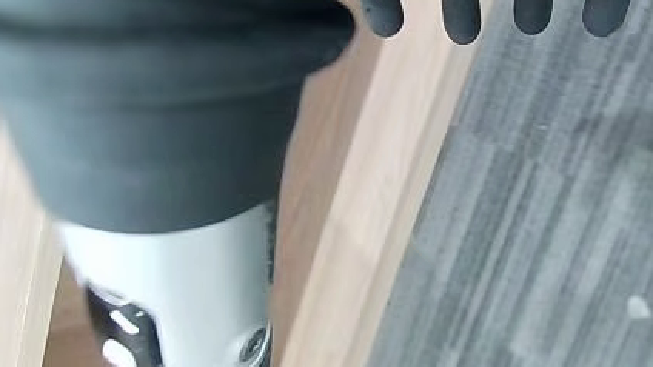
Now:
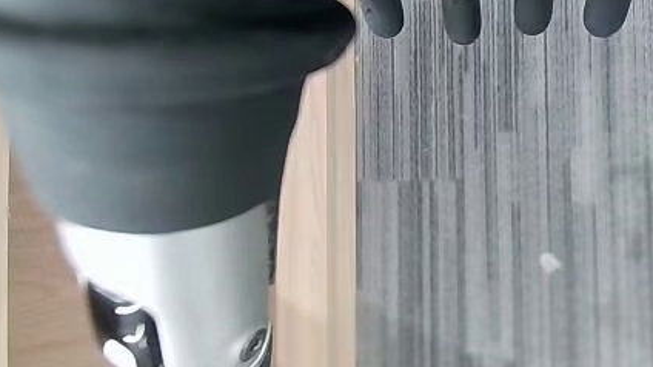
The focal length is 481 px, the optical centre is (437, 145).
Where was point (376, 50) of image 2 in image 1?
out of view
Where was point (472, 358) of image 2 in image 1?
[512, 356]
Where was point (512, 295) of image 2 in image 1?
[583, 320]
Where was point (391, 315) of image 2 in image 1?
[441, 276]
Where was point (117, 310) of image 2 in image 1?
on the gripper
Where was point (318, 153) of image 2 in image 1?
[421, 85]
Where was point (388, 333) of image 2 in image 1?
[430, 292]
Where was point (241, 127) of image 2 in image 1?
on the gripper
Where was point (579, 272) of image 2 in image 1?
out of view
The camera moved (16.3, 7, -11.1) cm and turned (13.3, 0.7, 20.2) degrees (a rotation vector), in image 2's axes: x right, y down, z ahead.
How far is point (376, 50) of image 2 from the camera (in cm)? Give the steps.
Same point in image 1: out of view, so can't triangulate
Depth by eye ≈ 82.1 cm
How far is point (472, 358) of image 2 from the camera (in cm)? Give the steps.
Same point in image 1: (512, 356)
Lens distortion: small
Corrected for the turn = (512, 356) rotated by (-13.3, -0.7, -20.2) degrees = (614, 458)
Disparity in x = 614 − 472 = 142 px
Pixels from centre = 614 − 437 = 177 px
Depth = (focal length × move right − pixels from centre × move ahead) ÷ disparity = (481 × 16.3 − 177 × (-11.1)) ÷ 142 = (7840.3 − (-1964.7)) ÷ 142 = 9805 ÷ 142 = 69.0 cm
